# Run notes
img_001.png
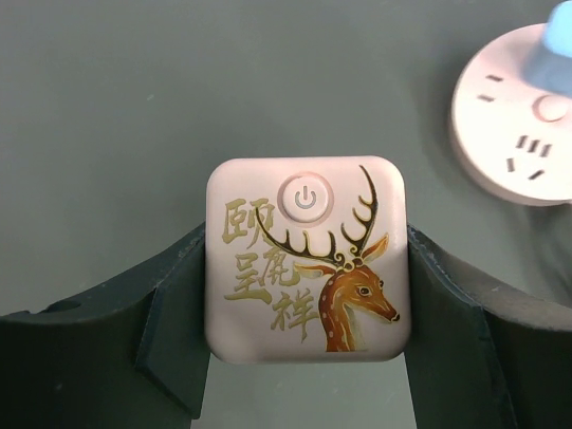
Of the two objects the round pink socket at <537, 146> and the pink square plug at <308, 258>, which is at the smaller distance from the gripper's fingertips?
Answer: the pink square plug
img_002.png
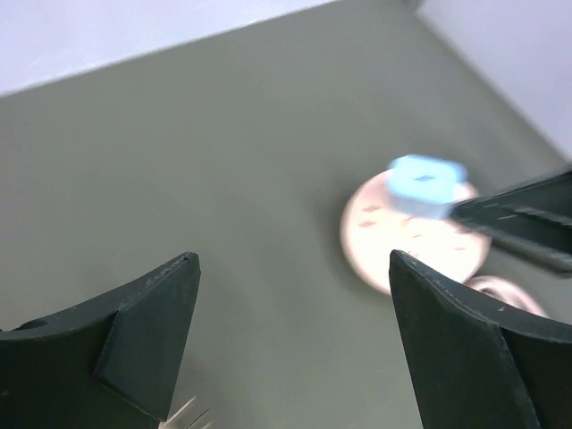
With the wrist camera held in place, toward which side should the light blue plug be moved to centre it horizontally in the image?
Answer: left
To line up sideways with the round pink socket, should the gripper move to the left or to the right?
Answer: right
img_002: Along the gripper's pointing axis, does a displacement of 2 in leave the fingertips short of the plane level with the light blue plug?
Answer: yes
